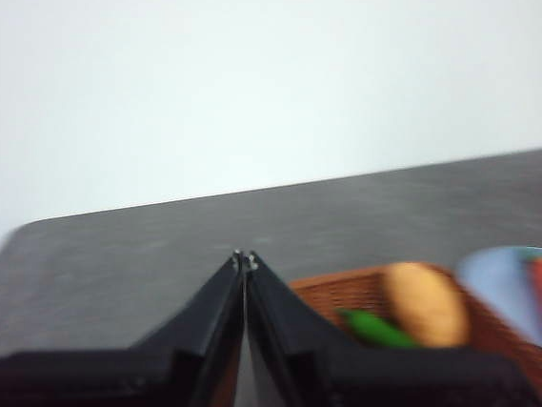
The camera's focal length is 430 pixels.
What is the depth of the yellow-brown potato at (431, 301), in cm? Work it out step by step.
Real span ≈ 7.3 cm
Edge pixels: (391, 315), (460, 293)
Span in pixels = √((460 - 391)² + (315 - 293)²) = 72 px
Distance from the camera = focal length × real span / span in pixels = 430 × 7.3 / 72 = 43.6 cm
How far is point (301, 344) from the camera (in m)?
0.079
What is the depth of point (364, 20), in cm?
76.1
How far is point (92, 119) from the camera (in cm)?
73.7
